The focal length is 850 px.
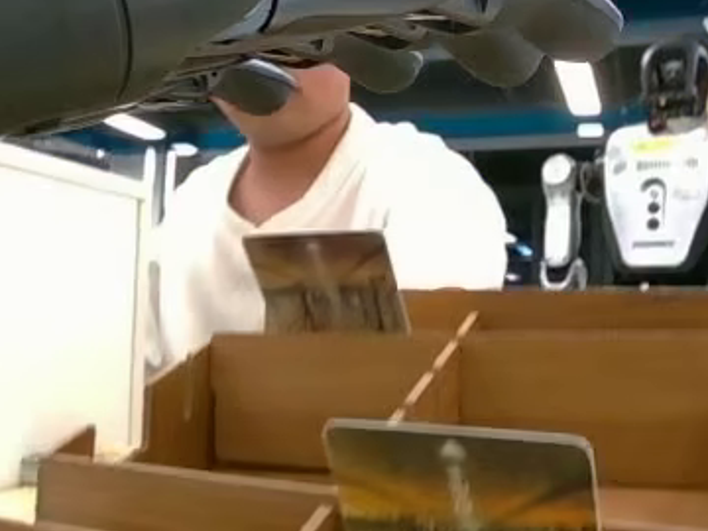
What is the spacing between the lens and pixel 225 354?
0.321 m

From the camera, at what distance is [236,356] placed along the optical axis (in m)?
0.320

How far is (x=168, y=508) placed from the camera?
22.3cm

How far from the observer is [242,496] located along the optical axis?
21.5 centimetres

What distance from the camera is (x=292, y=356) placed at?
1.024 feet

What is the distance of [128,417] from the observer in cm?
71.5

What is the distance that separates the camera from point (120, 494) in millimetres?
229
